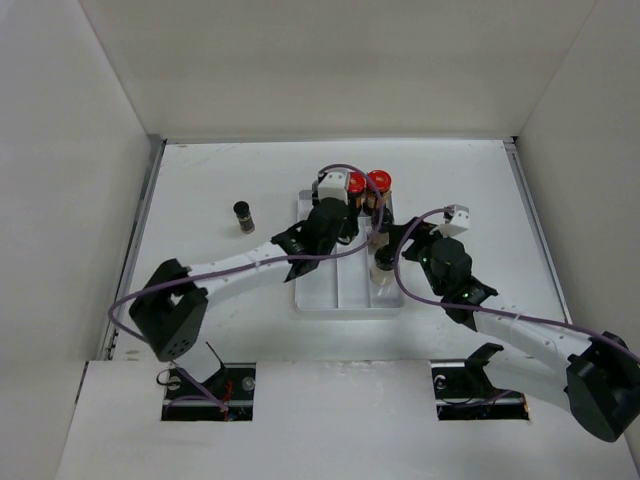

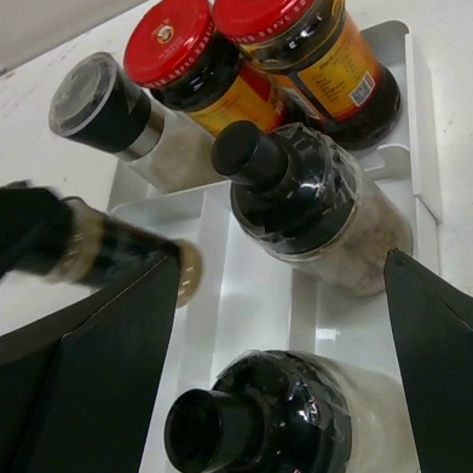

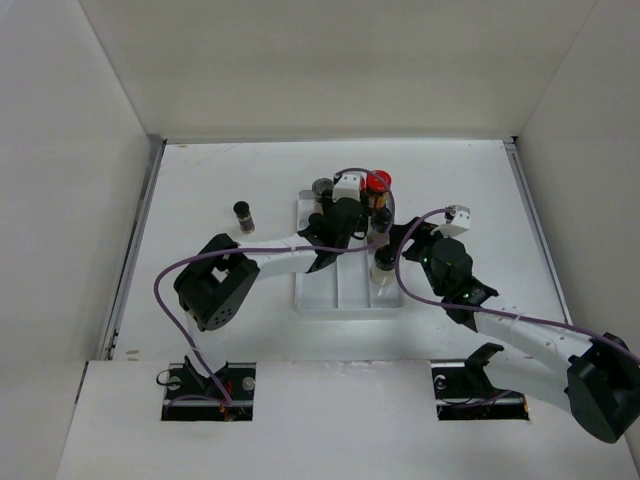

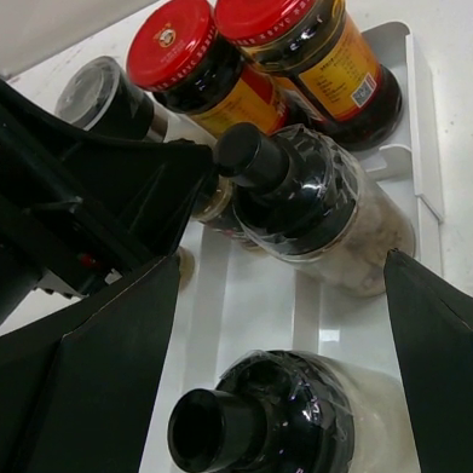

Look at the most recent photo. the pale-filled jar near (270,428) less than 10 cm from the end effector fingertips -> yep
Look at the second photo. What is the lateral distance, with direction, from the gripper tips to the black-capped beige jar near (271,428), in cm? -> 0.4 cm to the left
